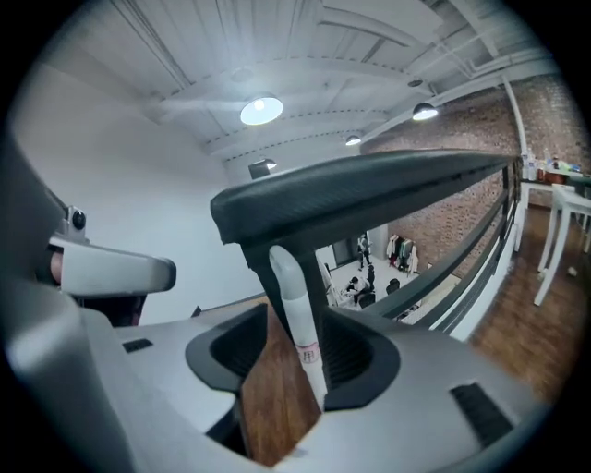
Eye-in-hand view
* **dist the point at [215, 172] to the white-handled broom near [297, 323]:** 436 cm
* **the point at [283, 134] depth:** 388 cm
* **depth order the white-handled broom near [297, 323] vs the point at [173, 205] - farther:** The point at [173, 205]
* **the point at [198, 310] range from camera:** 145 cm
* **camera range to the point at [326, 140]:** 476 cm
